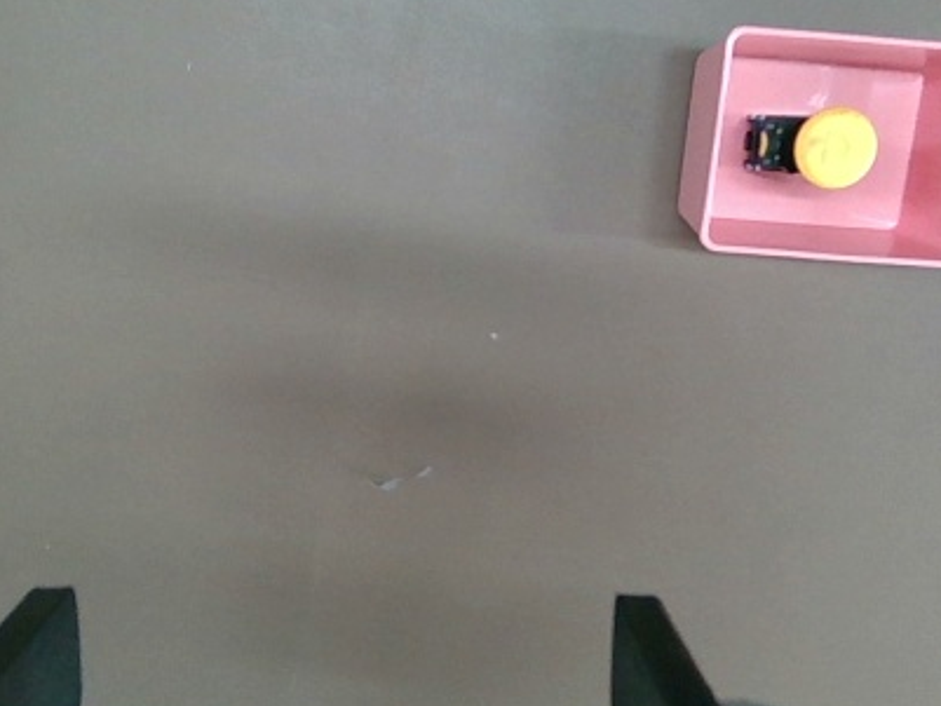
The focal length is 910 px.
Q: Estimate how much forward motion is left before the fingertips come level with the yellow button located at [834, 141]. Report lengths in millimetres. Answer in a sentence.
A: To be level with the yellow button located at [834, 141], the gripper must still advance 277 millimetres.
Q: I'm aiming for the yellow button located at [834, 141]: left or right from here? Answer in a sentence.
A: From the hand's current position, the yellow button located at [834, 141] is to the right.
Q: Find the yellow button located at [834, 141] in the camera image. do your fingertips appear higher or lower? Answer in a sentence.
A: In the camera image, the fingertips appear lower than the yellow button located at [834, 141].
